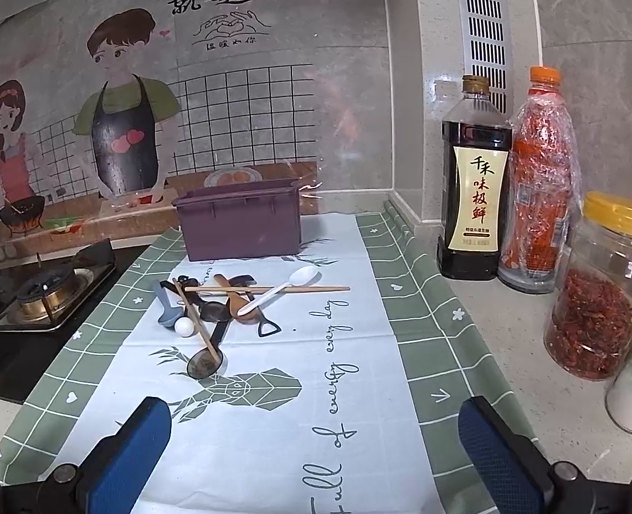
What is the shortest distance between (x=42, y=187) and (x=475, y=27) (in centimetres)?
93.4

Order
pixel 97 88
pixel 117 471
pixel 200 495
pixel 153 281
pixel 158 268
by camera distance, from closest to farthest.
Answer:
pixel 117 471 → pixel 200 495 → pixel 153 281 → pixel 158 268 → pixel 97 88

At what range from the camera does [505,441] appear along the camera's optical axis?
0.070 metres

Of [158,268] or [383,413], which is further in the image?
[158,268]

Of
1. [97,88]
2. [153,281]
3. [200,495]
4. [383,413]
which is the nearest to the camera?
[200,495]

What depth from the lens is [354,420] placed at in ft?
0.767

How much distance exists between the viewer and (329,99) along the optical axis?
58.7 centimetres

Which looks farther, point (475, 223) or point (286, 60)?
point (286, 60)

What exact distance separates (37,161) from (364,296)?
81.6 centimetres

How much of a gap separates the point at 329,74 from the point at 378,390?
544 millimetres

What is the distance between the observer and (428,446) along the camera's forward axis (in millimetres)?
204

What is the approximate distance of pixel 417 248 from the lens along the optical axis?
44.3cm

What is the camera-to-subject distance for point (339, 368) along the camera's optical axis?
28.8 cm

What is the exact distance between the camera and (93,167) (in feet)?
2.044

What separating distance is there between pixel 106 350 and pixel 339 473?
286 millimetres

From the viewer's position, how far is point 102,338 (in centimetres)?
34.0

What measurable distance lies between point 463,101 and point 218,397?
419 mm

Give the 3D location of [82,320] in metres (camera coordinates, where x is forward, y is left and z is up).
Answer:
(0.373, 0.313, -0.075)

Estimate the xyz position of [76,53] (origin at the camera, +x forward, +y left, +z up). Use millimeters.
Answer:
(510, 513, 468)

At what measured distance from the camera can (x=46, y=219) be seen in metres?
0.665

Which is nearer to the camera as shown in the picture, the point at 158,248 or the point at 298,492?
the point at 298,492

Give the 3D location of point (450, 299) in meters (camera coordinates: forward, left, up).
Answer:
(0.345, -0.144, -0.043)

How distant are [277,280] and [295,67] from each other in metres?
0.398
